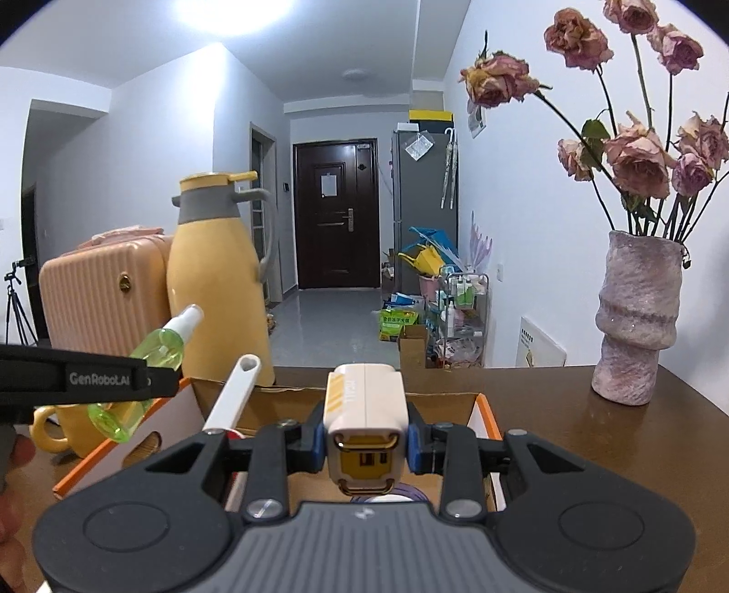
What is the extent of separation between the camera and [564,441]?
13.09 inches

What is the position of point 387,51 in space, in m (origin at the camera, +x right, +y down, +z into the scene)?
(0.207, -2.721, 2.496)

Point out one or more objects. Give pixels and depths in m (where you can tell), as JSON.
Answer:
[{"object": "purple-rimmed lid", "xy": [410, 493], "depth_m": 0.268}, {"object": "bottle", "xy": [151, 361]}]

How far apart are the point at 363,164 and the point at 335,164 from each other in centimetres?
39.8

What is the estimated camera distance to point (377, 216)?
4431 mm

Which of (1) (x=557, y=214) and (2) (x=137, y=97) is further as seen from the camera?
(2) (x=137, y=97)

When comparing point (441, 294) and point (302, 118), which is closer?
point (441, 294)

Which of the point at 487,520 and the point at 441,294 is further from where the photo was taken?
the point at 441,294

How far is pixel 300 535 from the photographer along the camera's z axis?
0.049 m

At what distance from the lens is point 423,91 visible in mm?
2969

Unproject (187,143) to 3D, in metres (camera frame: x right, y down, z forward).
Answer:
(-1.496, -1.564, 2.244)

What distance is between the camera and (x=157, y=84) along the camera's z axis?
2.054m

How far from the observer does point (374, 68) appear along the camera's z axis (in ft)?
9.532

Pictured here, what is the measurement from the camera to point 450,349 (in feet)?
6.764

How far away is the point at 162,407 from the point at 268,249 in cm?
23.7

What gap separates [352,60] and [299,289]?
10.478ft

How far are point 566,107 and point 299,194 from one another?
4164 millimetres

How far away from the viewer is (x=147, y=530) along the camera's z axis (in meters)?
0.042
